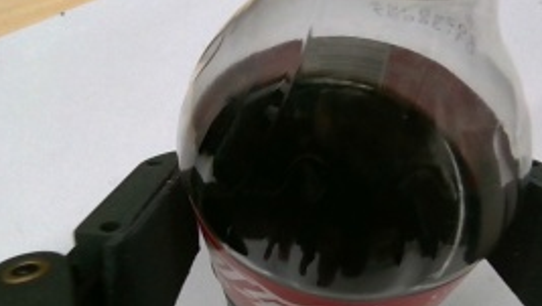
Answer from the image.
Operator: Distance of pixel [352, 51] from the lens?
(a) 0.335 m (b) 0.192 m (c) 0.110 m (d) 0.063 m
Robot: (d)
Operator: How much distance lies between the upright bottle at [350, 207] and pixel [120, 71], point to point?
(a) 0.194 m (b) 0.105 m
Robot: (a)
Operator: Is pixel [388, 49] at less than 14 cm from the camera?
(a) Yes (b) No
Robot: (a)
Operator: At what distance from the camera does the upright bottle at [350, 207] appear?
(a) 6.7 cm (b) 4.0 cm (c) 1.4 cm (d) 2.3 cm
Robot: (a)
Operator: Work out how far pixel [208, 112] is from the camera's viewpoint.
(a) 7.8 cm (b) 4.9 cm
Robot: (a)
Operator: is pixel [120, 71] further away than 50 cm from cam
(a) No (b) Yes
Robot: (a)
